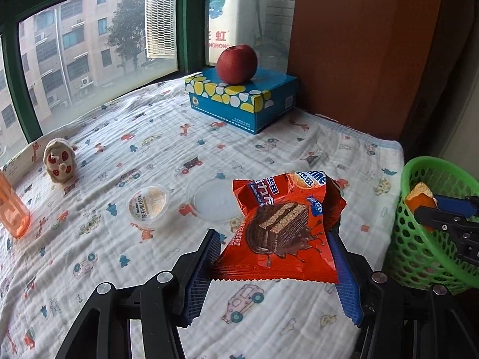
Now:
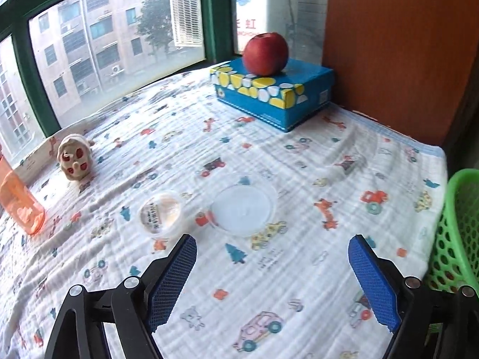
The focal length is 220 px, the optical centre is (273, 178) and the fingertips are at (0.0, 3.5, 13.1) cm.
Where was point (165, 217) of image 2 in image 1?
[151, 208]
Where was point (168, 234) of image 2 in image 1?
[154, 223]
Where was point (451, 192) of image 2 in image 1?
[406, 176]
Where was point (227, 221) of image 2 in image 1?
[207, 210]
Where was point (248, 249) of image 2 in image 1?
[227, 232]
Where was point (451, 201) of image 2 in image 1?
[406, 183]
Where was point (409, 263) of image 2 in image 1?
[373, 237]
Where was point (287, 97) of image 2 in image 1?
[256, 102]
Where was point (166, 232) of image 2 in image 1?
[152, 221]
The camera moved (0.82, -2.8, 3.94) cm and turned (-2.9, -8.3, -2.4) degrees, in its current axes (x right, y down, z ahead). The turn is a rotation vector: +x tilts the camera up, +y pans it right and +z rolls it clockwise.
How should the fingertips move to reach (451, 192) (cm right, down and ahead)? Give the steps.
Match in image 1: (406, 176)
Lens distortion: too large to triangulate
Depth by eye ≈ 21.5 cm
Right of the camera ≈ 23.1 cm
Down from the camera ≈ 1.9 cm
Offset = (right, down, depth) - fingertips = (23.1, 1.9, 21.5) - (0.0, 3.5, 13.1) = (23.1, -1.6, 8.4) cm
Between the fingers? no
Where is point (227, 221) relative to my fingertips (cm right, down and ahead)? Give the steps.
Match in image 1: (207, 210)
Lens distortion: small
With the camera's turn undone = (207, 210) rotated by (2.9, 8.3, 2.4) degrees = (240, 196)
Shift in y = 196 - 221 = -25 px
Pixels from centre = 196 - 178 = 18 px
Depth = (focal length * move down - pixels from centre * move ahead) / shift = (220 * (-2.8) - 18 * 3.94) / (-25) = (-616 - 70.92) / (-25) = -686.92 / (-25) = 27.5 cm
Right of the camera ≈ -5.9 cm
Down from the camera ≈ 5.5 cm
Offset = (right, down, depth) - fingertips = (-5.9, 5.5, 27.5) - (0.0, 3.5, 13.1) = (-5.9, 2.0, 14.4) cm
Between the fingers? no
